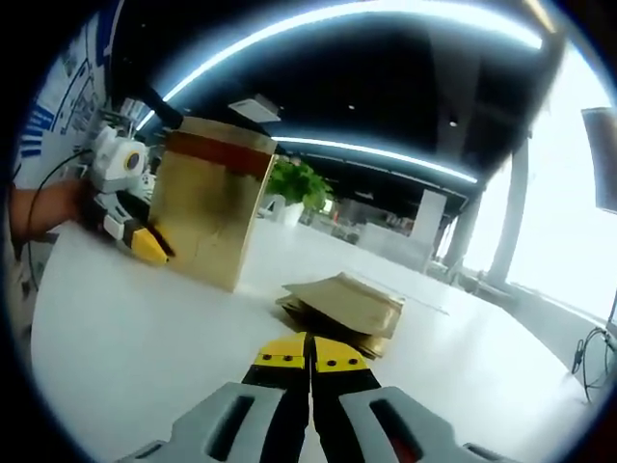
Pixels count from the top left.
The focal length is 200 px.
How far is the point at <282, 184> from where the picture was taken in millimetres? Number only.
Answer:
871
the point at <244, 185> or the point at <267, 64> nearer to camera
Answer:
point at <244, 185>
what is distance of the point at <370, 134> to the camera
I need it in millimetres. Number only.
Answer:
3590
